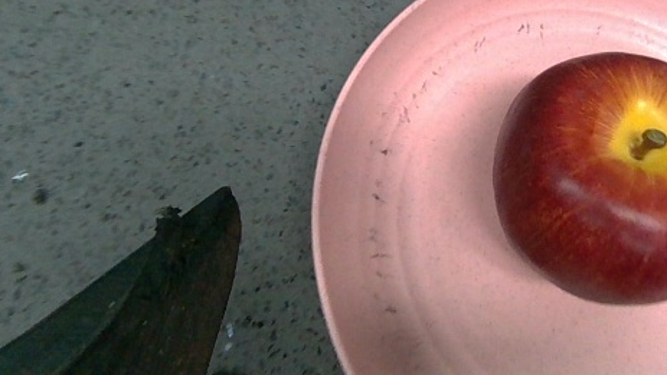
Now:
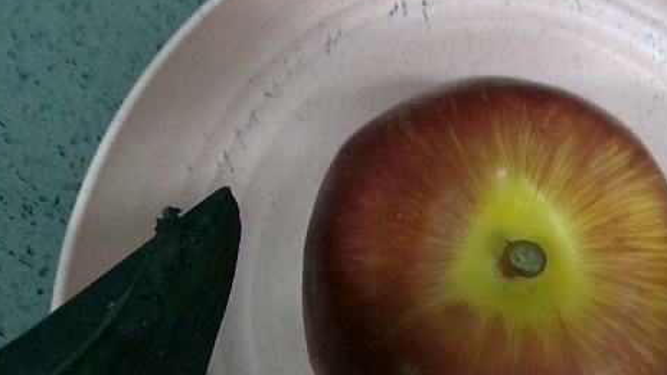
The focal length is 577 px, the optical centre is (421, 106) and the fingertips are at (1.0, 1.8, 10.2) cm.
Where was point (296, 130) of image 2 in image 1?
[451, 100]
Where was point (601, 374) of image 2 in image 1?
out of view
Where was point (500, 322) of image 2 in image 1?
[643, 168]
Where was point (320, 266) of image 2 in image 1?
[532, 135]
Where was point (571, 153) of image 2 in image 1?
out of view
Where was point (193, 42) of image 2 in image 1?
[402, 26]
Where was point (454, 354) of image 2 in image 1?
[620, 179]
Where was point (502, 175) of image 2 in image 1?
[638, 95]
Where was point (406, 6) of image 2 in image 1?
[529, 27]
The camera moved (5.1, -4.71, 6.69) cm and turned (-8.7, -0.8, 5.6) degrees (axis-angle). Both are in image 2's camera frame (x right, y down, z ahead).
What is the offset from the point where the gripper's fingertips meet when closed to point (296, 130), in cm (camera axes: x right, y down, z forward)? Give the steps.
Same point in image 1: (451, 100)
Lens distortion: small
Without the rotation = (451, 100) rotated by (8.7, 0.8, -5.6) degrees = (454, 8)
Shift in x = 454 - 296 = 158 px
Pixels from centre = 454 - 421 = 33 px
Depth = (focal length · move right - pixels from centre · move ahead) / shift = (577 · 5.1 - 33 · 6.69) / 158 = (2942.7 - 220.77) / 158 = 2721.93 / 158 = 17.2 cm
Right of the camera = (x - centre x) · depth / focal length = (296 - 421) · 17.2 / 577 = -3.7 cm
Down from the camera = (y - centre y) · depth / focal length = (130 - 106) · 17.2 / 577 = 0.7 cm
Offset = (right, down, depth) - fingertips = (-3.7, 0.7, 17.2) - (1.0, 1.8, 10.2) = (-4.7, -1.1, 7.0) cm
Between the fingers? no
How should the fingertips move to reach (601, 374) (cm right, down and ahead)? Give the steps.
Same point in image 1: out of view, so can't triangulate
Estimated depth ≈ 8.9 cm
Right of the camera = (x - centre x) · depth / focal length = (601 - 421) · 8.9 / 577 = 2.8 cm
Down from the camera = (y - centre y) · depth / focal length = (374 - 106) · 8.9 / 577 = 4.1 cm
Offset = (right, down, depth) - fingertips = (2.8, 4.1, 8.9) - (1.0, 1.8, 10.2) = (1.8, 2.3, -1.3) cm
Between the fingers? maybe
